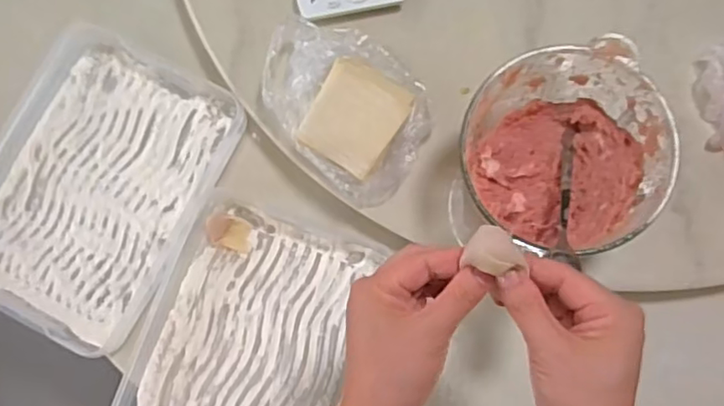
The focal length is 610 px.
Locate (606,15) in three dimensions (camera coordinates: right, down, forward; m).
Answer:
(0.248, -0.188, 0.624)

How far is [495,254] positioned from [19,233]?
1.871ft

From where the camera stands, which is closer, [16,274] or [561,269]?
[561,269]

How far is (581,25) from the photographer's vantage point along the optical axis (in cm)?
62.4

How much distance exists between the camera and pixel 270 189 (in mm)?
665

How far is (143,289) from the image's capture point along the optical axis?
0.653 metres

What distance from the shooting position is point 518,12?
2.099 ft

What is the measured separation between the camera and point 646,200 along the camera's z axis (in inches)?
19.88

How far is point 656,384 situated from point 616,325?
37.6 centimetres

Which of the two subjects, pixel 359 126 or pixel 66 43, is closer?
pixel 359 126

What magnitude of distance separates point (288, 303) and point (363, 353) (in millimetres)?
304

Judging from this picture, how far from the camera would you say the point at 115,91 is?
2.327ft

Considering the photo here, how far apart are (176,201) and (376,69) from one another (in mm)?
258

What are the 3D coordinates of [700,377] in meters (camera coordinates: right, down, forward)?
(0.353, 0.182, 0.596)

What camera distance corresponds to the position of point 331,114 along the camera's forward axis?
0.580m

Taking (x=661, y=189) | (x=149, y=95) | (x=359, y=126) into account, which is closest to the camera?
(x=661, y=189)

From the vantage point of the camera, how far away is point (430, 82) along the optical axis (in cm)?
62.9

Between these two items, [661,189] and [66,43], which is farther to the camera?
[66,43]

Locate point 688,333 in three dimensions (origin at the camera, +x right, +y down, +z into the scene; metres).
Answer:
(0.342, 0.137, 0.607)

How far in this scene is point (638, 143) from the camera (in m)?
0.532

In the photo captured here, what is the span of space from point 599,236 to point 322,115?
0.276 meters

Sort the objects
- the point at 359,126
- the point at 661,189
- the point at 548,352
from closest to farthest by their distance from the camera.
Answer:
the point at 548,352 → the point at 661,189 → the point at 359,126

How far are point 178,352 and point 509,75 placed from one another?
0.430 meters
